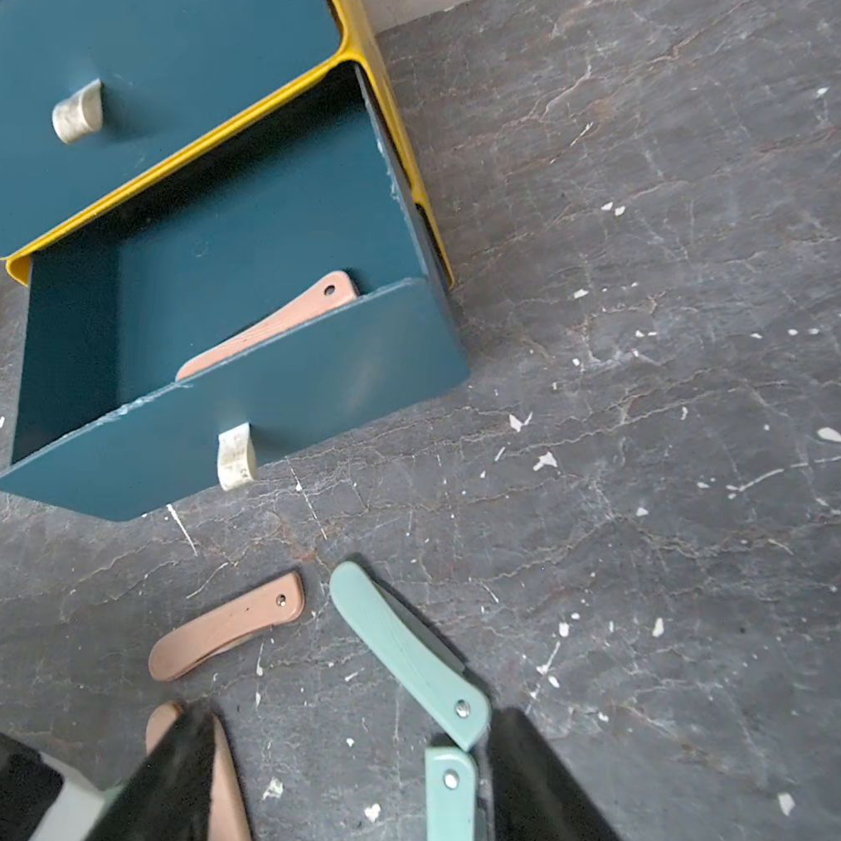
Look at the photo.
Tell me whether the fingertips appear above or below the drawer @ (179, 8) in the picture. below
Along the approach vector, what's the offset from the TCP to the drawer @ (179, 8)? 16.0cm
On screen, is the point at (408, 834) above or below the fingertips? below
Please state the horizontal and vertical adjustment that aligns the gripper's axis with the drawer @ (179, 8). 6.1cm to the left, then 11.7cm up
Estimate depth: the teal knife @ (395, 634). 26.4cm
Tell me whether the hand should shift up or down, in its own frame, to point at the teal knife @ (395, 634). down
